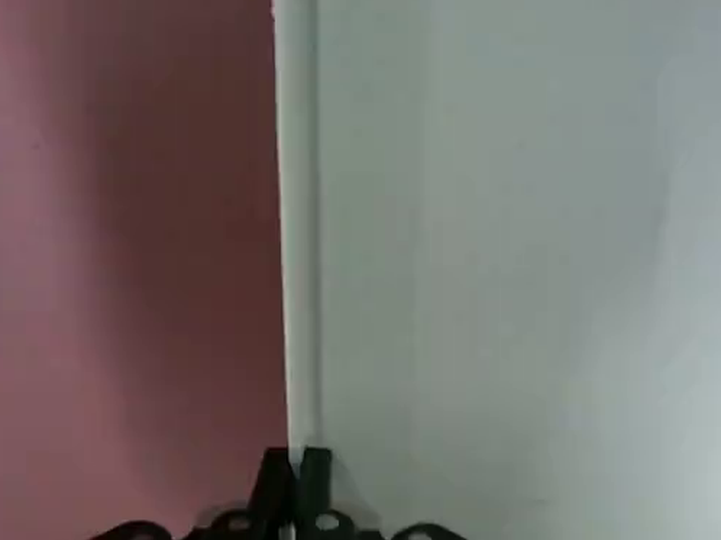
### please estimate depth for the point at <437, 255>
about 14.0 cm

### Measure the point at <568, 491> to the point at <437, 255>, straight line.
about 8.1 cm

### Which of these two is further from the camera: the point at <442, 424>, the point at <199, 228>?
the point at <199, 228>

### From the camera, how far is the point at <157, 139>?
about 17.4 cm

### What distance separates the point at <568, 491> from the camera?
about 16.0 cm

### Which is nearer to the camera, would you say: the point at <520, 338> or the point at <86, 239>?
the point at <520, 338>

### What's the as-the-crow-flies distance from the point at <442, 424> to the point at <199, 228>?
about 10.0 cm

